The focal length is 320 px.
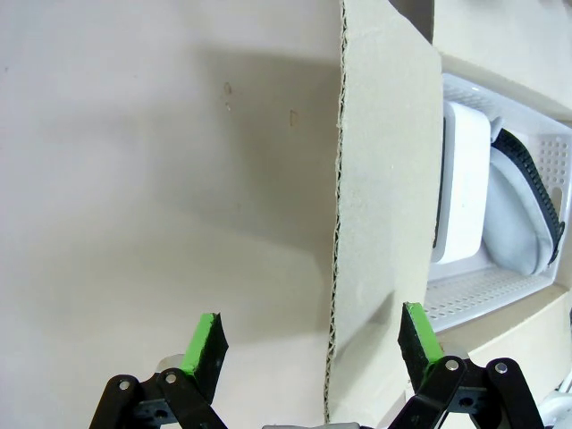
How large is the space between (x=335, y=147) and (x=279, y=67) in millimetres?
85

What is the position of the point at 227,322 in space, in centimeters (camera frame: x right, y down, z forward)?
(-5.8, 8.3, 27.9)

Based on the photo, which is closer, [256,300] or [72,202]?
[72,202]

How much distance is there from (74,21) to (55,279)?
0.685 feet

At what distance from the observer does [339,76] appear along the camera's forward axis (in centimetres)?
26.1

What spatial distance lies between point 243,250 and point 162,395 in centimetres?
18.4

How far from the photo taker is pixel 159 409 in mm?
89

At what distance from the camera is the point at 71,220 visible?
210 millimetres

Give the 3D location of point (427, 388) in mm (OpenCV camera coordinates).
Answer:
(41, 48, 85)

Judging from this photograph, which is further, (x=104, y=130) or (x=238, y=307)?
(x=238, y=307)

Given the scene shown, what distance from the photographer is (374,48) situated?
0.109m

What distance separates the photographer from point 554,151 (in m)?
0.357

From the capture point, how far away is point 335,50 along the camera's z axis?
0.254 metres

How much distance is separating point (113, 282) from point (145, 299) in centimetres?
3.1

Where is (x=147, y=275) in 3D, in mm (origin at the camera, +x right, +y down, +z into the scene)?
(-117, 37, 243)

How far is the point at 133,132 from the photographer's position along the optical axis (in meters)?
0.214

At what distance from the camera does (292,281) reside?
0.294 m

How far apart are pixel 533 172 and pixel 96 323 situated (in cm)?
45.6

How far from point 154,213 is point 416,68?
205 millimetres

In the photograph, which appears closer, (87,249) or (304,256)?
(87,249)

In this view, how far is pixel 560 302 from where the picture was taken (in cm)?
34.6
